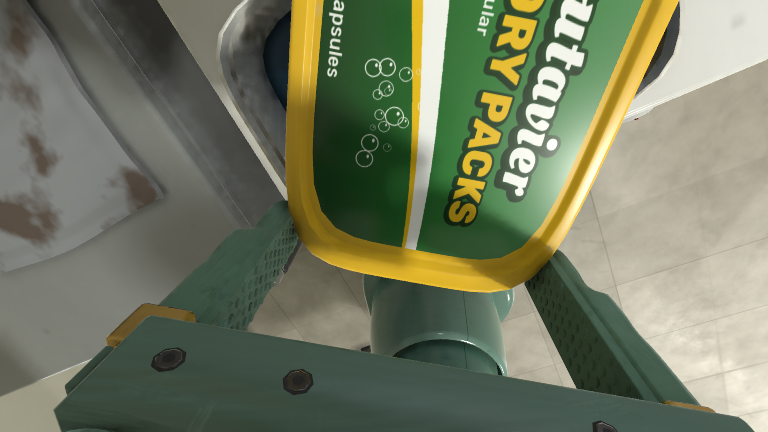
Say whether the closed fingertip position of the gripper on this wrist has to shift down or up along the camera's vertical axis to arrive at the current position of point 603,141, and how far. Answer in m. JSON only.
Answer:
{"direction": "up", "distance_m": 0.037}

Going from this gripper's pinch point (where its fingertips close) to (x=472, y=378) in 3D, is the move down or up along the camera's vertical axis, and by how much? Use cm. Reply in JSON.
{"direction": "down", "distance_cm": 1.7}

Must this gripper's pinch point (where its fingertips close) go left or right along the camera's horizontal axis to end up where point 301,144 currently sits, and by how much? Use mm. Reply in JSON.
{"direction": "left", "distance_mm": 43}

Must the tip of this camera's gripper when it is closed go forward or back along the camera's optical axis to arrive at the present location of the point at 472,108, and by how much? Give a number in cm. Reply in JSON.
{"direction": "back", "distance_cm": 3.6}

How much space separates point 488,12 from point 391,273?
0.319 feet

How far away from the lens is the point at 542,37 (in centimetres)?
10.6

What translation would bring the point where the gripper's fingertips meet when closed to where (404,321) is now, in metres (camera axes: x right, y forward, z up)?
(0.034, 0.663, -0.233)

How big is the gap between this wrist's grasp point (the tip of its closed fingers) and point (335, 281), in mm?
1249

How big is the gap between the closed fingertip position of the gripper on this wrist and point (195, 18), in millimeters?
223

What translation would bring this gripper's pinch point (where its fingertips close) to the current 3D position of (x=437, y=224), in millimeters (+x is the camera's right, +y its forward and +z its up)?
(7, -16, 9)

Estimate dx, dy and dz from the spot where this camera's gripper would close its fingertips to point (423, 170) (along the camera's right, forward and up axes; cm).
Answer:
(0.1, -2.6, 2.9)

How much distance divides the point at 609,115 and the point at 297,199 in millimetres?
110

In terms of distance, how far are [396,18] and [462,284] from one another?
0.100 m

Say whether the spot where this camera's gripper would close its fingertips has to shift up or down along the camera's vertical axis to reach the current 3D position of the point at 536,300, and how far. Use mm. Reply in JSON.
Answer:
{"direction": "down", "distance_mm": 22}

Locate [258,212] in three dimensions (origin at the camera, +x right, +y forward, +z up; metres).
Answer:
(-0.123, 0.346, 0.003)

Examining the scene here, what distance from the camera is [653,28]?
10.2 cm

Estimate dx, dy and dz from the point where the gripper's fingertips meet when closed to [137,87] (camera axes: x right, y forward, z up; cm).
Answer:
(-19.8, 11.2, 10.9)

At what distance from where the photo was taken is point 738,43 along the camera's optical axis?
229 mm

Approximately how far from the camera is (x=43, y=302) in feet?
1.165

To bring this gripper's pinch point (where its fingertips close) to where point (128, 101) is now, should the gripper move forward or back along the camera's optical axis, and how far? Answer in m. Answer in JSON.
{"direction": "forward", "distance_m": 0.114}
